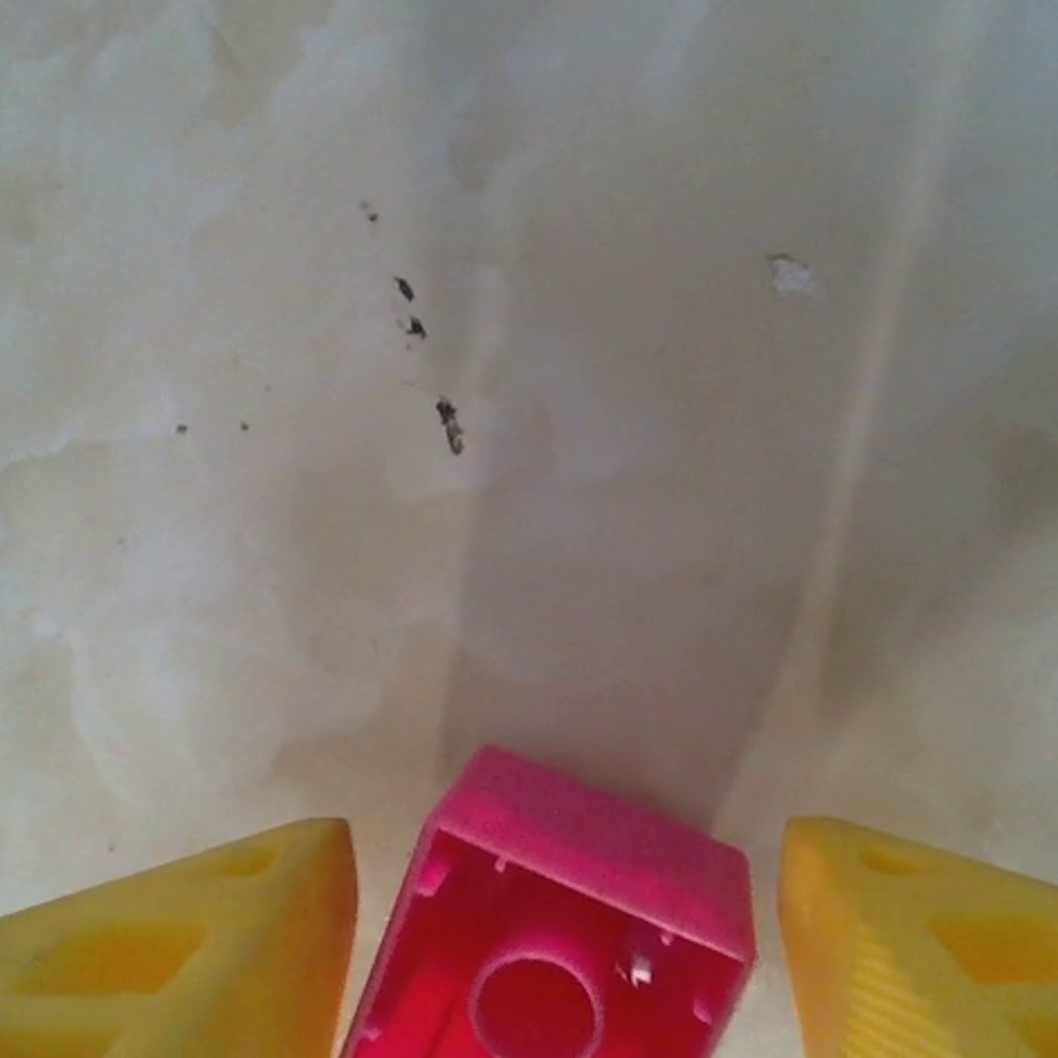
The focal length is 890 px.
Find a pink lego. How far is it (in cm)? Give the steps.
Position in the image: (569, 949)
Opposite edges: (398, 895), (730, 1014)
Size in the image = sqrt((730 - 398)^2 + (1014 - 895)^2) = 353 px
Physical size ≈ 3.2 cm
Depth = focal length * physical size / size in the image = 890 * 3.2 / 353 = 8.1 cm
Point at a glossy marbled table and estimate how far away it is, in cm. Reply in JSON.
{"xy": [520, 317], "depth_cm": 9.7}
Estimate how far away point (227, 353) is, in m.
0.10
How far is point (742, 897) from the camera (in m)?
0.08
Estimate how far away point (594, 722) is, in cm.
10.1
